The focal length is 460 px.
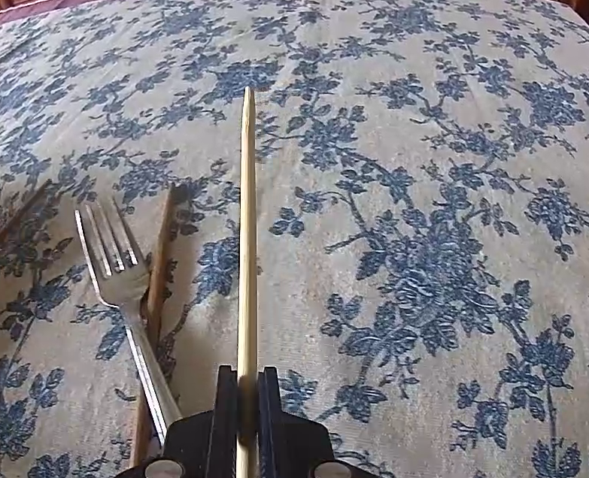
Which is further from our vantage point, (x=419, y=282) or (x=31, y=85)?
(x=31, y=85)

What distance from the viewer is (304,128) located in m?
0.278

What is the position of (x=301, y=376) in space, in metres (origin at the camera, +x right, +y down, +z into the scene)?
(0.003, 0.051, 0.169)

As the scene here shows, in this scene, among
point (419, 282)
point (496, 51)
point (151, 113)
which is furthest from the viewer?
point (496, 51)

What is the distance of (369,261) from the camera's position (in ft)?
0.671

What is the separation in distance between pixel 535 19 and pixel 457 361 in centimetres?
43.1

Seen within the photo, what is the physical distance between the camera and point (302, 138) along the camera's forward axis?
271mm

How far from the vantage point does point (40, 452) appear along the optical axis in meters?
0.148

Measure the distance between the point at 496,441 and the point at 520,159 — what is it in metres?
0.169

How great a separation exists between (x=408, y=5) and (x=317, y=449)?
0.460 meters

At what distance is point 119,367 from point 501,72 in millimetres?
332

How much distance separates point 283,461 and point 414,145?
0.709 ft

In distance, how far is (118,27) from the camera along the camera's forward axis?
45.6 centimetres

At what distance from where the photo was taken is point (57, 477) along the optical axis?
0.141 m

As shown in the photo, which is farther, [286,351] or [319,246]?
[319,246]

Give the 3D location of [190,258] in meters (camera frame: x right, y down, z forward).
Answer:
(-0.048, 0.009, 0.213)

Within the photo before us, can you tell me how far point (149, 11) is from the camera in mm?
479

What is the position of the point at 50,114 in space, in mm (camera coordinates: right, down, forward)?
(-195, -105, 330)

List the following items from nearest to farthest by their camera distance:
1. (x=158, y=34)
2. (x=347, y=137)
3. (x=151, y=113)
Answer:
(x=347, y=137), (x=151, y=113), (x=158, y=34)

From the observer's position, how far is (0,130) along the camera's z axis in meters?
0.327

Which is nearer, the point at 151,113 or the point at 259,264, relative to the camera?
the point at 259,264

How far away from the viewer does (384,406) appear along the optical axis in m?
0.158

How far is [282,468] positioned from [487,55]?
0.370m
